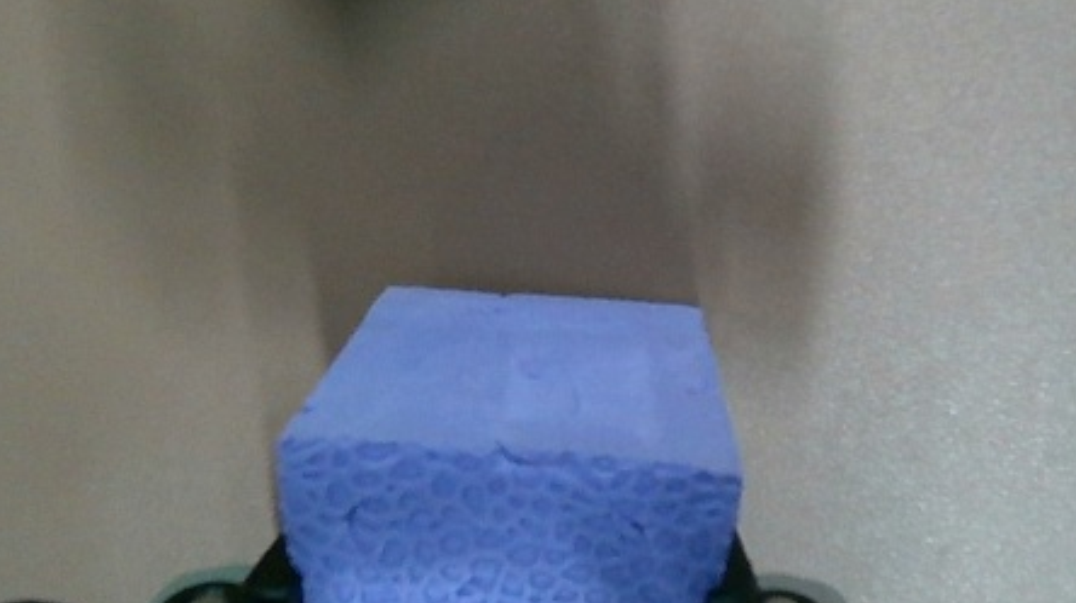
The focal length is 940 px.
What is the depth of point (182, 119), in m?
0.182
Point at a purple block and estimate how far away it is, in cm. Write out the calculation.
Pixel: (510, 468)
Edge pixels: (287, 529), (733, 529)
Size in the image = 733 - 287 = 446 px
Real size: about 5.6 cm
Depth = focal length * real size / size in the image = 940 * 5.6 / 446 = 11.8 cm
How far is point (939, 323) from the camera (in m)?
0.165
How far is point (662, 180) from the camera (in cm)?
16.8
